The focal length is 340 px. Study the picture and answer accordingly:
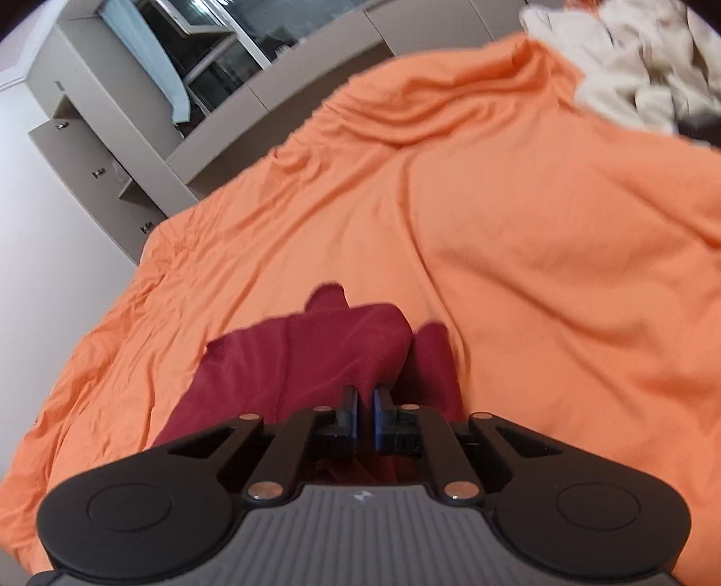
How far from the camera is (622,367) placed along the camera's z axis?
142 millimetres

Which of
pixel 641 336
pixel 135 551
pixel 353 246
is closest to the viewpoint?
pixel 135 551

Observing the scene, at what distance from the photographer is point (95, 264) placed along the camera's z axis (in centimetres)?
155.8

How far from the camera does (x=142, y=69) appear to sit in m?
1.47

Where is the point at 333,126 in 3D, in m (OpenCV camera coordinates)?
(-0.070, -0.428, 0.675)

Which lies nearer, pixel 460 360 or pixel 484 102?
pixel 460 360

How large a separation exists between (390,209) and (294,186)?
1.394 feet

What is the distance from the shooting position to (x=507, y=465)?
0.06 m

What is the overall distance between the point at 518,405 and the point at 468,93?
21.86 inches

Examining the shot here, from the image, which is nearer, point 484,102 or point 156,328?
point 484,102

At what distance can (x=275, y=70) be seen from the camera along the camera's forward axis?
1274mm

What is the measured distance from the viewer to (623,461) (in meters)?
0.11

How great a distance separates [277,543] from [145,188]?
2322mm

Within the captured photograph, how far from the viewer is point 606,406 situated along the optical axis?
13.7cm

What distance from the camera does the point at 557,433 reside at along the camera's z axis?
14.9 centimetres

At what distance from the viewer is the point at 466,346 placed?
0.22 meters

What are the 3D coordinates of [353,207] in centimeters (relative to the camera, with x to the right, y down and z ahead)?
(-1.7, -16.5, 49.7)

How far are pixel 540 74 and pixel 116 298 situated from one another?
88.53 inches

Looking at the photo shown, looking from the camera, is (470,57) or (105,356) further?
(105,356)

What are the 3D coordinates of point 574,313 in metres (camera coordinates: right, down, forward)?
(0.130, -0.001, 0.178)

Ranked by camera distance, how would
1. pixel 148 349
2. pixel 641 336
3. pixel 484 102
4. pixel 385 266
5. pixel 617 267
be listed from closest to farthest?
1. pixel 641 336
2. pixel 617 267
3. pixel 385 266
4. pixel 484 102
5. pixel 148 349

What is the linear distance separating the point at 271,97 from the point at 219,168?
2.129 feet

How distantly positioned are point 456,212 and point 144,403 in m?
0.59
